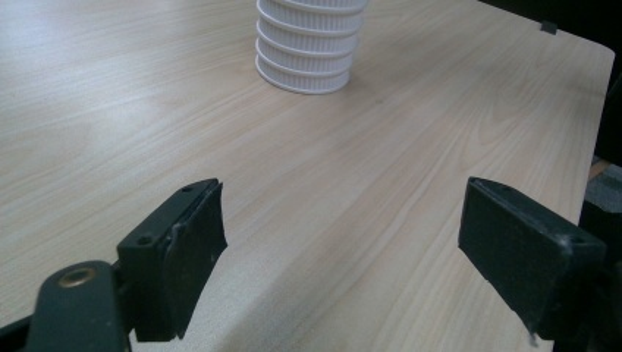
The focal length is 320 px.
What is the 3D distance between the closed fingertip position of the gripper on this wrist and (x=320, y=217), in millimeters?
54

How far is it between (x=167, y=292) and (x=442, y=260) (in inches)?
5.27

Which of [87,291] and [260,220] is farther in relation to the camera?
[260,220]

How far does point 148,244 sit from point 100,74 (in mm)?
212

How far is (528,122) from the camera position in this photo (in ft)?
0.872

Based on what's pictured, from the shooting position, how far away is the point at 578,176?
8.79 inches

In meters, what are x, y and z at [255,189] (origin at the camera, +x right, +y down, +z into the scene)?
(-0.029, 0.008, 0.170)

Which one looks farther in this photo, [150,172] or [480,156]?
[480,156]

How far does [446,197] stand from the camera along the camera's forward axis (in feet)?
0.616

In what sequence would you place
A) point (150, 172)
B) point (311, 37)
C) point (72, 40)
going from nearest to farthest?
point (150, 172), point (311, 37), point (72, 40)

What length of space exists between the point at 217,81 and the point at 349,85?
0.104m

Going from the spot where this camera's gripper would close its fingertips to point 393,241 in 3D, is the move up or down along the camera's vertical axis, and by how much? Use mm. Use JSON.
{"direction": "down", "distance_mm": 27}

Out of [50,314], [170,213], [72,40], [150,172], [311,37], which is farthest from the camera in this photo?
[72,40]

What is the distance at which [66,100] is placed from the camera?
196 millimetres

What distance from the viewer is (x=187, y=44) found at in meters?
0.266

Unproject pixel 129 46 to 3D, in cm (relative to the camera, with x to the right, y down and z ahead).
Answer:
(-14.3, -10.3, 25.0)

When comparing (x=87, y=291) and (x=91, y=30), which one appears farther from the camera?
(x=91, y=30)

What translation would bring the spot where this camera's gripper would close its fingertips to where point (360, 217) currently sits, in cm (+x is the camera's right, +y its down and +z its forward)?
(1.6, 1.6, 5.5)

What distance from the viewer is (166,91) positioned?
0.713 ft

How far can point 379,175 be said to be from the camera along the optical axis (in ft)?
0.630

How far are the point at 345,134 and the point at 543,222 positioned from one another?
0.153m

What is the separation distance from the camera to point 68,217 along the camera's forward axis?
14.2 cm

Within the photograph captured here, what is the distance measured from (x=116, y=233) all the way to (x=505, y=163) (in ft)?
0.783

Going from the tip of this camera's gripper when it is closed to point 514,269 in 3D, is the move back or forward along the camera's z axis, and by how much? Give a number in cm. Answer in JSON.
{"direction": "back", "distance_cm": 3.8}

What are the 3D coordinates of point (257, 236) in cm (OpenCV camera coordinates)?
(-2.5, 2.9, 15.1)

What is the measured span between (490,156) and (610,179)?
1.585 m

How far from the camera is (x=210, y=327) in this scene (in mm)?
121
